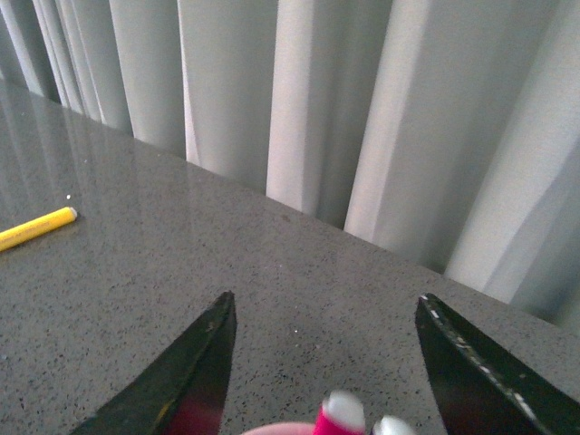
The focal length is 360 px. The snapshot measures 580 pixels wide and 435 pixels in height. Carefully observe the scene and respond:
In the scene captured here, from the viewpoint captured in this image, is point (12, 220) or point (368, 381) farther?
point (12, 220)

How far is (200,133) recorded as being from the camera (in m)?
0.487

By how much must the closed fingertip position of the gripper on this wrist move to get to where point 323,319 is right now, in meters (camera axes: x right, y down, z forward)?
(0.020, 0.062, 0.210)

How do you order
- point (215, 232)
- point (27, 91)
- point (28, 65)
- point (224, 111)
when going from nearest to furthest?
1. point (215, 232)
2. point (224, 111)
3. point (28, 65)
4. point (27, 91)

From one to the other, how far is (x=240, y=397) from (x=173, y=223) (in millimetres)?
226

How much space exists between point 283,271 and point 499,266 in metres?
0.206

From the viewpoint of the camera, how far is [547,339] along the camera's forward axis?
31.3 cm

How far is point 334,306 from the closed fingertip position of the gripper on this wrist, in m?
0.233

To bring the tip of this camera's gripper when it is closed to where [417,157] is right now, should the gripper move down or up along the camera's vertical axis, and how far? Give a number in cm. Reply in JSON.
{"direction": "up", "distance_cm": 8.6}

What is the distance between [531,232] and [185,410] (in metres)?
0.335

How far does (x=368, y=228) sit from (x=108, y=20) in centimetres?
47.2

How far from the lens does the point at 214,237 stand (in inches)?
15.66

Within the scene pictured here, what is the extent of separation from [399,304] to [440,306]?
0.258 m

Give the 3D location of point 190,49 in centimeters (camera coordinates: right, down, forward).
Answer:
(-11.6, -20.1, 41.9)

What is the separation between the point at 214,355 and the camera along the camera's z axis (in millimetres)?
79

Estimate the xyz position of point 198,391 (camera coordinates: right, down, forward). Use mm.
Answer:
(-18, 34, 72)

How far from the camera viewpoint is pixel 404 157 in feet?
1.144

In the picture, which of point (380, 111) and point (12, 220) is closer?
point (380, 111)

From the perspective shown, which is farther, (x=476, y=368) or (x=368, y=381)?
(x=368, y=381)

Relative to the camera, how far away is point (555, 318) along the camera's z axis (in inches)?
14.15

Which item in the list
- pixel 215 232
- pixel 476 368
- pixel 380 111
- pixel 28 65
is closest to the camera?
pixel 476 368

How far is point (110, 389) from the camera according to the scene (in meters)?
0.240

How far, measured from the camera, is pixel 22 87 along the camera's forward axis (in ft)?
2.550

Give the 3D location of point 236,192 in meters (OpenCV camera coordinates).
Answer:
(-0.072, -0.039, 0.486)

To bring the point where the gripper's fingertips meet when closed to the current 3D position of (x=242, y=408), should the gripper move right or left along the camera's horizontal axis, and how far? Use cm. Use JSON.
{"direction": "left", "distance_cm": 4.0}

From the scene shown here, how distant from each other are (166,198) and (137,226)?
64 mm

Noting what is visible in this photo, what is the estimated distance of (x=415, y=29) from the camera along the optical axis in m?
0.279
